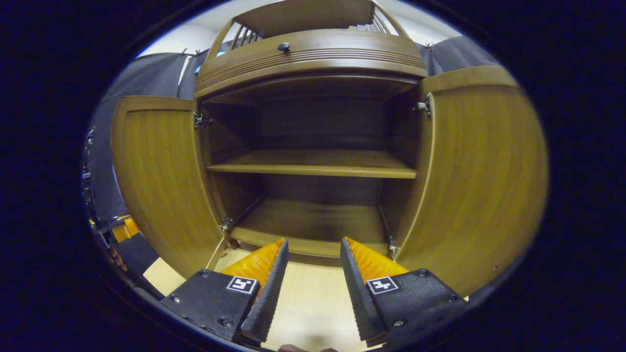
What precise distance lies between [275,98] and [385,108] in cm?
39.5

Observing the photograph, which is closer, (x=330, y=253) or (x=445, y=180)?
(x=445, y=180)

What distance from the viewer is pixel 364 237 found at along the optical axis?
1.617ft

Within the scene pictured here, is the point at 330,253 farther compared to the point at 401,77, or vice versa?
the point at 330,253

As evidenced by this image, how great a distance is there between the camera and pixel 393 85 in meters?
0.25

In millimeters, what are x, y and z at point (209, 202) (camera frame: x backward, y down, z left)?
(-379, 75, 305)

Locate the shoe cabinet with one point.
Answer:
[313,58]

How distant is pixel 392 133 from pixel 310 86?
12.24 inches

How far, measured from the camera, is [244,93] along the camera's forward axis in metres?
0.31

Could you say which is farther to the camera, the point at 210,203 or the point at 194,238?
the point at 210,203

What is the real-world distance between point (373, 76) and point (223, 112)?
426 mm

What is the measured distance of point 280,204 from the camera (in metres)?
0.72

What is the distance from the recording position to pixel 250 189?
0.64 metres

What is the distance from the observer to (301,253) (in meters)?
0.44

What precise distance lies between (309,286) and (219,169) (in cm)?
47.4

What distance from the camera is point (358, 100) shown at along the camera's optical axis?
49.0 centimetres

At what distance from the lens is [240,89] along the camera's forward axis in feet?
0.86

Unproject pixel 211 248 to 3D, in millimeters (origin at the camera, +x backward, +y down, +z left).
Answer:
(-371, 245, 322)
